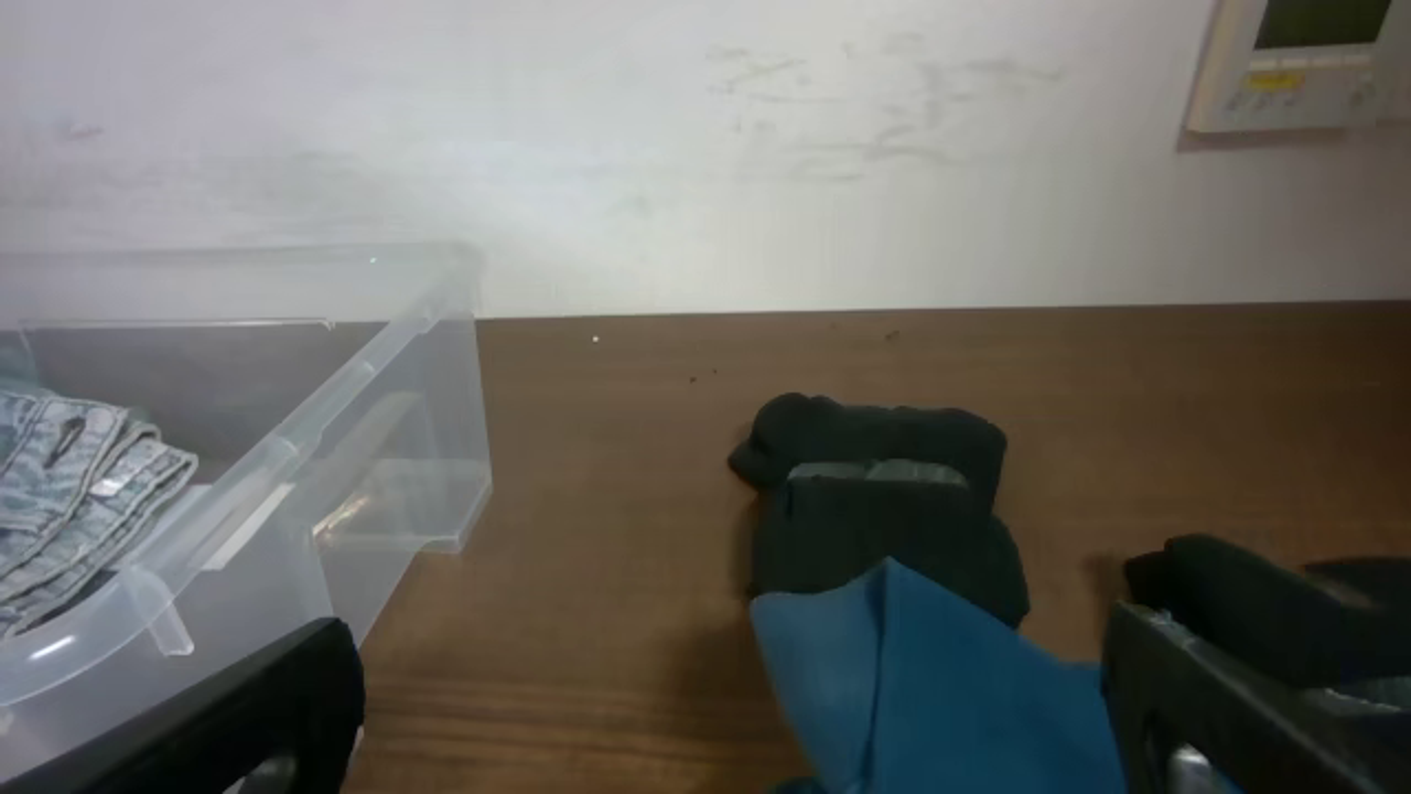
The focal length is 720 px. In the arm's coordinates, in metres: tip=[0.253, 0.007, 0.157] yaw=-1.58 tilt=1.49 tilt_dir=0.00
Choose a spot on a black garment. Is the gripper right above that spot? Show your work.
Black garment: at (810, 431)
Spot straight below the gripper: below the image
Error right in the image ≈ 0.053 m
Error up in the image ≈ 0.277 m
Image right, in the arm's axes = (cos(yaw), sin(yaw)) = (cos(-1.58), sin(-1.58)) = (-0.009, -1.000)
Image up, in the arm's axes = (-sin(yaw), cos(yaw)) = (1.000, -0.009)
Move = error right × image right + error up × image up = 0.053 × (-0.009, -1.000) + 0.277 × (1.000, -0.009) = (0.277, -0.055) m
Goal = tip + move = (0.253, 0.007) + (0.277, -0.055) = (0.530, -0.048) m
Length of the move = √(0.277² + (-0.055)²) = 0.282 m
Lined up (within 0.02 m)? 0.282 ≥ 0.02, so no
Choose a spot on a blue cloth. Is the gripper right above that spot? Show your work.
Blue cloth: at (933, 706)
Spot straight below the gripper: below the image
Error right in the image ≈ 0.060 m
Error up in the image ≈ 0.067 m
Image right, in the arm's axes = (cos(yaw), sin(yaw)) = (cos(-1.58), sin(-1.58)) = (-0.009, -1.000)
Image up, in the arm's axes = (-sin(yaw), cos(yaw)) = (1.000, -0.009)
Move = error right × image right + error up × image up = 0.060 × (-0.009, -1.000) + 0.067 × (1.000, -0.009) = (0.066, -0.061) m
Goal = tip + move = (0.253, 0.007) + (0.066, -0.061) = (0.319, -0.054) m
Length of the move = √(0.066² + (-0.061)²) = 0.090 m
Lined up (within 0.02 m)? 0.090 ≥ 0.02, so no
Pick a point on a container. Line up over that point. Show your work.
Container: at (292, 353)
Spot straight below the gripper: below the image
Error right in the image ≈ -0.242 m
Error up in the image ≈ 0.301 m
Image right, in the arm's axes = (cos(yaw), sin(yaw)) = (cos(-1.58), sin(-1.58)) = (-0.009, -1.000)
Image up, in the arm's axes = (-sin(yaw), cos(yaw)) = (1.000, -0.009)
Move = error right × image right + error up × image up = -0.242 × (-0.009, -1.000) + 0.301 × (1.000, -0.009) = (0.303, 0.239) m
Goal = tip + move = (0.253, 0.007) + (0.303, 0.239) = (0.556, 0.246) m
Length of the move = √(0.303² + 0.239²) = 0.386 m
Already lined up (within 0.02 m)? 0.386 ≥ 0.02, so no
